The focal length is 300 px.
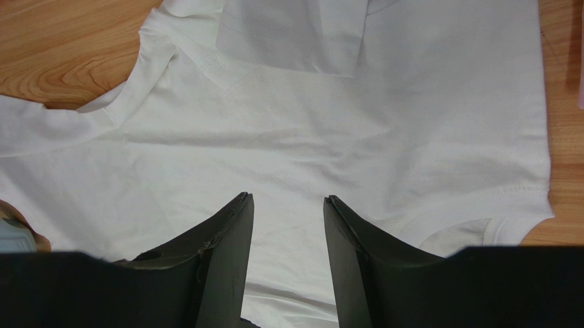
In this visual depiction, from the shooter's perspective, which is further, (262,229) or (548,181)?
(262,229)

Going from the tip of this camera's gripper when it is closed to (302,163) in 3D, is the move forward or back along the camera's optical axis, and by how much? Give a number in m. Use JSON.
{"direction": "forward", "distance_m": 0.089}

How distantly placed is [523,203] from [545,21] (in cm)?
11.8

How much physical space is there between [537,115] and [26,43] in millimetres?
391

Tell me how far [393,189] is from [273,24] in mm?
145

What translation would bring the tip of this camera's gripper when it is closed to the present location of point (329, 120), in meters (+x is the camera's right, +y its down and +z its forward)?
(0.030, -0.047, 0.058)

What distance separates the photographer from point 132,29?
21.6 centimetres

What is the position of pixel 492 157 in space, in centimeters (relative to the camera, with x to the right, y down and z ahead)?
(13.1, -0.3, 18.6)

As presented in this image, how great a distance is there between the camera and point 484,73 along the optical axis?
0.160 m

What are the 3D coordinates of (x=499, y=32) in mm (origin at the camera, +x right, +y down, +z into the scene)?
(107, -66, 147)

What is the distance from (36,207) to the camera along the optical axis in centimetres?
46.3

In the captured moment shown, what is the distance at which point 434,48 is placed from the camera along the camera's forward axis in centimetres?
16.0

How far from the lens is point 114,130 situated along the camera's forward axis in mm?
289

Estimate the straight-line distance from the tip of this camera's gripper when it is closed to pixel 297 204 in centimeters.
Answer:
12.2

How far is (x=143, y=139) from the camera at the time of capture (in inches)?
11.13

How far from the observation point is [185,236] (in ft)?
0.303

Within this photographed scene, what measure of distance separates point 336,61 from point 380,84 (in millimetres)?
30

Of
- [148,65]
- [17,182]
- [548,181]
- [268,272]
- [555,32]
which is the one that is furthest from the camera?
[17,182]

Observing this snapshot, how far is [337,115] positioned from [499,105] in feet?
0.308

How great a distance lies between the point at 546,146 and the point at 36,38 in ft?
1.279

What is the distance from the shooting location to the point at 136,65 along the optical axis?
0.214 metres

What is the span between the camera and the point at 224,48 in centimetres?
15.9

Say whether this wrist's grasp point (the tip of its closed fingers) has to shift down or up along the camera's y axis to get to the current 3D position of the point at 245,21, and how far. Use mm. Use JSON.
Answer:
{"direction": "up", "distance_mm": 90}

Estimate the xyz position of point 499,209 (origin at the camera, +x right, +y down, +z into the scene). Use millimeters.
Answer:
(150, 33, 206)

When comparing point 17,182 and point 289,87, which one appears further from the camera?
point 17,182

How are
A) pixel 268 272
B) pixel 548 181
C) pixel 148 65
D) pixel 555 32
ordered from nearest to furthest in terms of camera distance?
pixel 555 32 < pixel 548 181 < pixel 148 65 < pixel 268 272

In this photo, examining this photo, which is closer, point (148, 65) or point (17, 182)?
point (148, 65)
